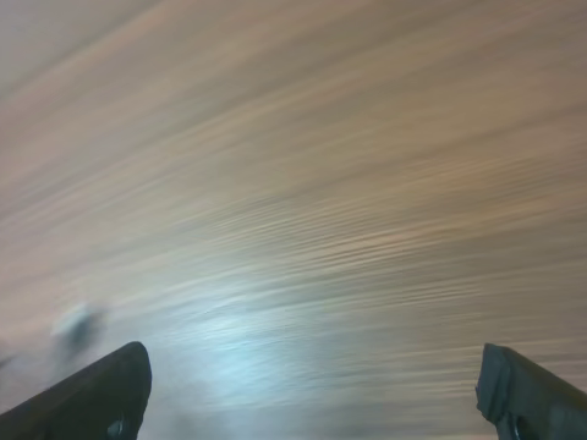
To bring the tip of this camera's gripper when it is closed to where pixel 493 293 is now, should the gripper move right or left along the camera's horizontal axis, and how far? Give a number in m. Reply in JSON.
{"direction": "right", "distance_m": 0.082}

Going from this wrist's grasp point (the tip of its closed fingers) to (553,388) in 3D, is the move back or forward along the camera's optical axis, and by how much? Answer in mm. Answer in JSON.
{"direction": "back", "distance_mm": 27}

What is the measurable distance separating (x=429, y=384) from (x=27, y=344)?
0.312 m

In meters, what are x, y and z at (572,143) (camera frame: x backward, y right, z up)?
(-0.179, 0.134, 0.037)

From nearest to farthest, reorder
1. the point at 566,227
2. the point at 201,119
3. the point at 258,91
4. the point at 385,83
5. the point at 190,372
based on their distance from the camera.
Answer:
the point at 566,227 → the point at 190,372 → the point at 385,83 → the point at 258,91 → the point at 201,119

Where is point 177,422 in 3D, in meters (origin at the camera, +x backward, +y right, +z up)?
(-0.223, -0.063, -0.112)

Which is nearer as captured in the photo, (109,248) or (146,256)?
(146,256)

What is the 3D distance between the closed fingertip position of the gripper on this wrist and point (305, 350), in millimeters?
113

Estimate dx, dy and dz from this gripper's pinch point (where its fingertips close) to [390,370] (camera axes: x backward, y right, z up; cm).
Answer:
(-8.3, 3.8, -3.4)

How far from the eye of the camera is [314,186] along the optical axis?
0.813 feet

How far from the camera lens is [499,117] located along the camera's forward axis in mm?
205

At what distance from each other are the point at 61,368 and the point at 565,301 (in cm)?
31.6

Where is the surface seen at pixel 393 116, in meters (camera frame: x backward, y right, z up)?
(-0.241, 0.062, 0.064)

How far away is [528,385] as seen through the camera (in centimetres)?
7.2

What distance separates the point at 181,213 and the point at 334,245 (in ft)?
0.437

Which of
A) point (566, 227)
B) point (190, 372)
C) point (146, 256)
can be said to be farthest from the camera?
point (146, 256)

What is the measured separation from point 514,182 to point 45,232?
39.8 cm

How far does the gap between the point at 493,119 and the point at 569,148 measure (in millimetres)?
41

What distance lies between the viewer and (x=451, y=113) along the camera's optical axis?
0.221 meters

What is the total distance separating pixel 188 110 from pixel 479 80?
0.802 feet

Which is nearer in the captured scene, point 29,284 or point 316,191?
point 316,191

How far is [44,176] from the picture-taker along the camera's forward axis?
0.444 m

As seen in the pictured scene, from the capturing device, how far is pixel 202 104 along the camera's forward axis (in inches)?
13.93

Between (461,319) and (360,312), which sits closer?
(461,319)

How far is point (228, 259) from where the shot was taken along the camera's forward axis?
0.258 m

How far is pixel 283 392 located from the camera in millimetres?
199

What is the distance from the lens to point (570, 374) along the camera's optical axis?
14.4cm
